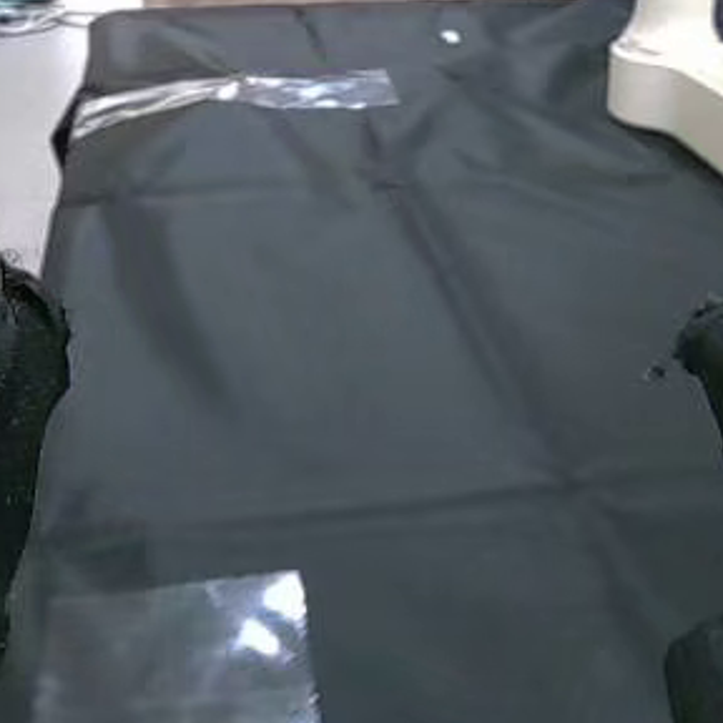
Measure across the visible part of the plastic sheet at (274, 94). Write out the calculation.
Physical size ≈ 17.0 cm
Edge pixels: (76, 115), (391, 82)
Size in the image = √((391 − 76)² + (115 − 82)²) = 317 px
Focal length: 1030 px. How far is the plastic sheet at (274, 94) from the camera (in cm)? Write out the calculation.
Depth = focal length × physical size / size in the image = 1030 × 17.0 / 317 = 55.2 cm
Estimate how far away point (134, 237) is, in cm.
38.7
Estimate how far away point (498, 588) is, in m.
0.225
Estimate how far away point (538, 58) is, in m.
0.615
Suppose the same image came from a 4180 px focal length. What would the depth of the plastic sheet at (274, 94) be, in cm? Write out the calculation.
Depth = focal length × physical size / size in the image = 4180 × 17.0 / 317 = 224.2 cm
